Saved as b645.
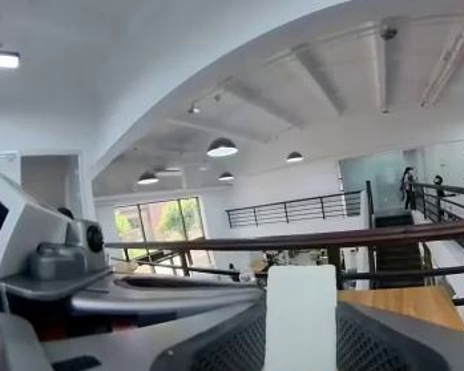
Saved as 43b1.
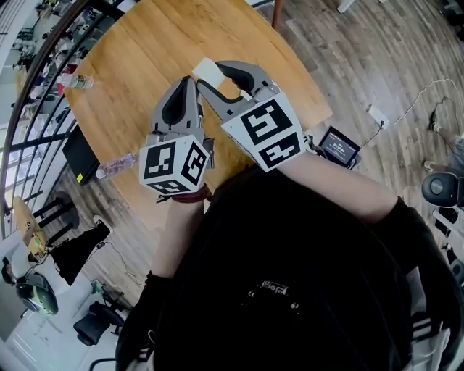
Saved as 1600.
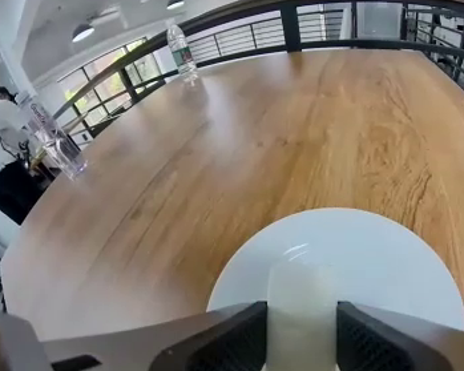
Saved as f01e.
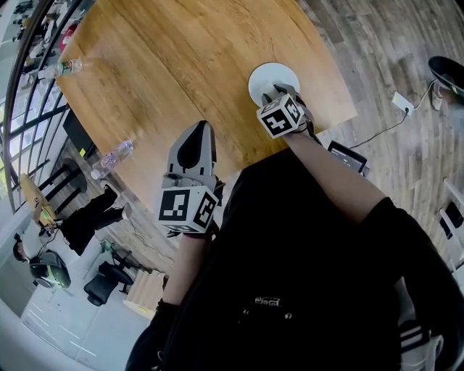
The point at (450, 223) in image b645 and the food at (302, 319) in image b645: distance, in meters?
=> 0.93 meters
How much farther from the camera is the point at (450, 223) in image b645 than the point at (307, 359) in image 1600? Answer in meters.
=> 0.41 meters
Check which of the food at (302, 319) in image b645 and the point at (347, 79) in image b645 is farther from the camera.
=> the point at (347, 79) in image b645
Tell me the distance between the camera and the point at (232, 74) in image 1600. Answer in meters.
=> 0.59 meters
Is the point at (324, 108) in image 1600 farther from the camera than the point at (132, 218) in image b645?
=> nope
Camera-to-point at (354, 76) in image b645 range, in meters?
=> 3.43 meters
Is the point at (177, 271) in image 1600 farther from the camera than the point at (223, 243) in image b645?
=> nope
